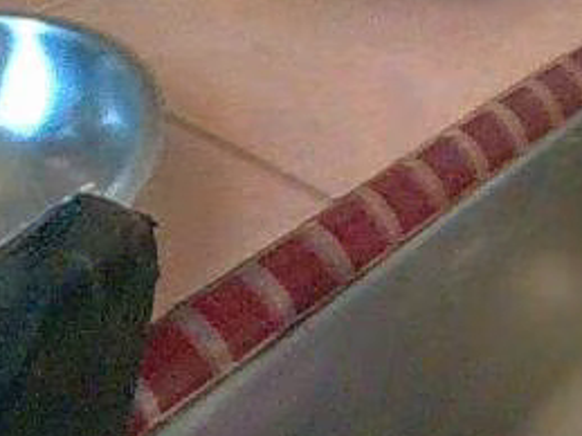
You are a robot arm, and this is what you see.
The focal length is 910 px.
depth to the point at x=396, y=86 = 28.2 centimeters
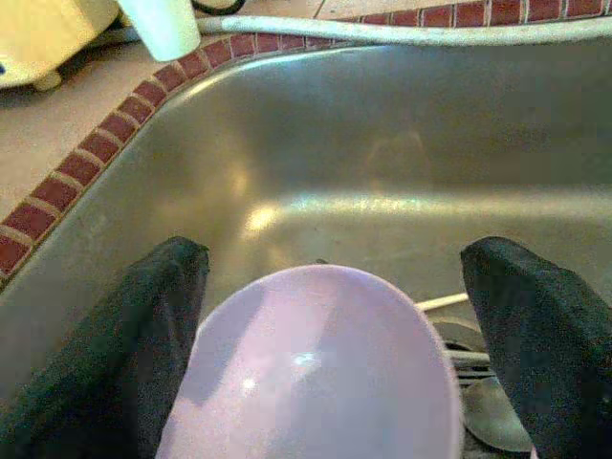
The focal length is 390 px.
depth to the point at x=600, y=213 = 26.9 centimeters
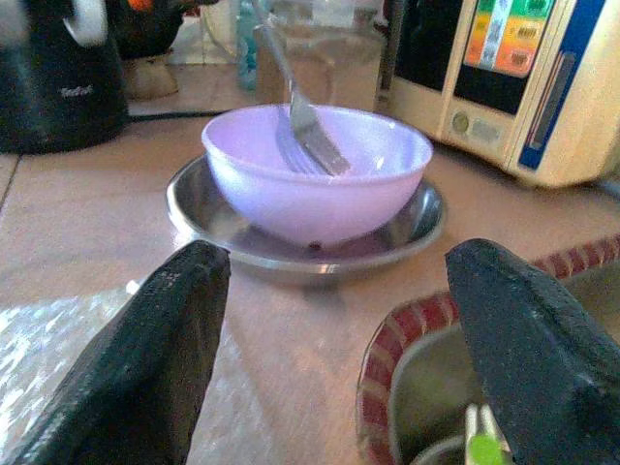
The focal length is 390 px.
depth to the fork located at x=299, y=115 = 30.8 centimeters
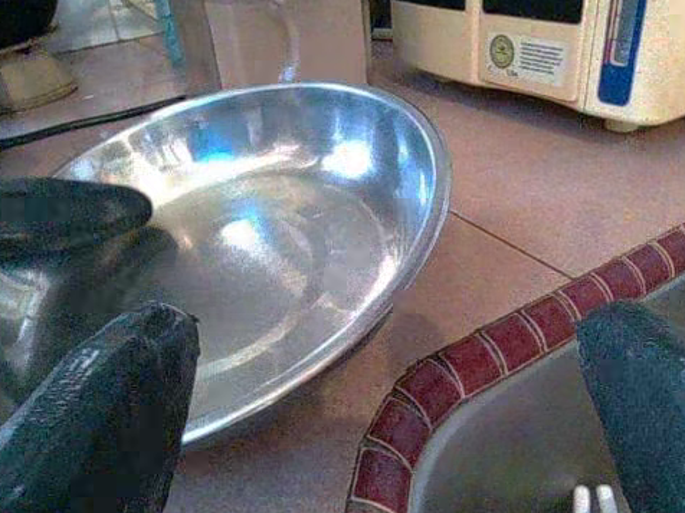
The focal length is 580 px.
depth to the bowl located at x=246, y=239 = 23.8 centimeters
